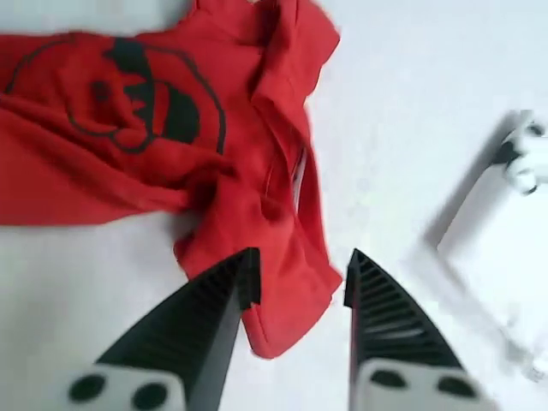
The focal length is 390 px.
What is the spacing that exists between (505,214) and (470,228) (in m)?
0.023

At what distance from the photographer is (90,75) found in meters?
0.241

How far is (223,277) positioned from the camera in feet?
0.377

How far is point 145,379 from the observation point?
0.243ft

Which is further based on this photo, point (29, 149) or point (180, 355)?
point (29, 149)

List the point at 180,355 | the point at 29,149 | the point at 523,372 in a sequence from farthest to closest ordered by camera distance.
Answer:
1. the point at 523,372
2. the point at 29,149
3. the point at 180,355

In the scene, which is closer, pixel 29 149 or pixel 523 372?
pixel 29 149

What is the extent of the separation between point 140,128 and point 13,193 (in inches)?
3.24

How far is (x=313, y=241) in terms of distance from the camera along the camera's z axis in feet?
0.854

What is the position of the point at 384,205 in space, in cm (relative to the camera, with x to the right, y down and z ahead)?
(7.1, -0.1, 27.0)

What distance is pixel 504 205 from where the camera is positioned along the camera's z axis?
0.258m

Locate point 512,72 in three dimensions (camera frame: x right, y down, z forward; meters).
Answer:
(0.169, -0.098, 0.284)

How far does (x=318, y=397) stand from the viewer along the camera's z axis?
25.6 centimetres

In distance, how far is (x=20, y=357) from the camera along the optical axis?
0.237m

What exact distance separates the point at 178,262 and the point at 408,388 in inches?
7.46

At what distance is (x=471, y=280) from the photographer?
0.843ft

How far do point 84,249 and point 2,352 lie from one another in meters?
0.079

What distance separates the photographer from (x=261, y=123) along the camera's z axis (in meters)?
0.255

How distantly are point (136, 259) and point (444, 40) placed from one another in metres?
0.263

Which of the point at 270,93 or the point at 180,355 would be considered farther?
the point at 270,93

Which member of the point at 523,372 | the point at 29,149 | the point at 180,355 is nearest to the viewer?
the point at 180,355

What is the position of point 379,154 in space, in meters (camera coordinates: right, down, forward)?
(0.068, -0.036, 0.271)

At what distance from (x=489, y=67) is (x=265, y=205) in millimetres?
194
